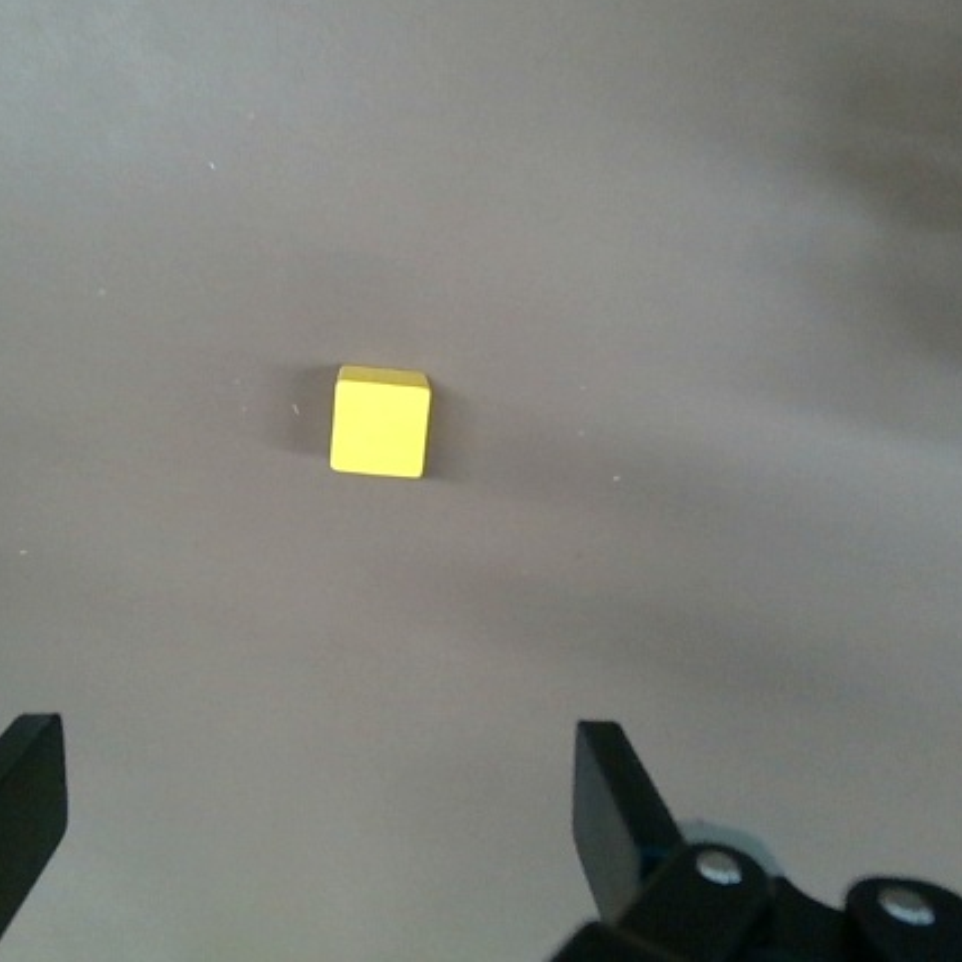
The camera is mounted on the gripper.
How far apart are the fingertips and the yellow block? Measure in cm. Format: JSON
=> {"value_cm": 29.9}
